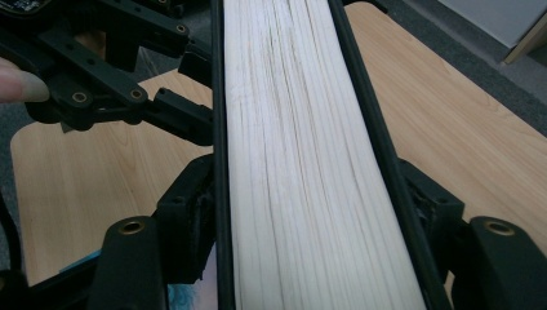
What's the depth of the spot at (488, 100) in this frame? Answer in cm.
approx. 39.1 cm

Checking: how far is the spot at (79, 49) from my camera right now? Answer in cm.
approx. 12.5 cm

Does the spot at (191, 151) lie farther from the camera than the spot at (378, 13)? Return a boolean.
false

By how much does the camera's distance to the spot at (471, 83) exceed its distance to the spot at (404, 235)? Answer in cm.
approx. 34.4 cm

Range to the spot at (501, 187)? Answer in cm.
approx. 32.2 cm

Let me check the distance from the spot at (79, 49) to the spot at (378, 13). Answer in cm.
approx. 50.2 cm

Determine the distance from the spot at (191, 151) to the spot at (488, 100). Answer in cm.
approx. 41.3 cm

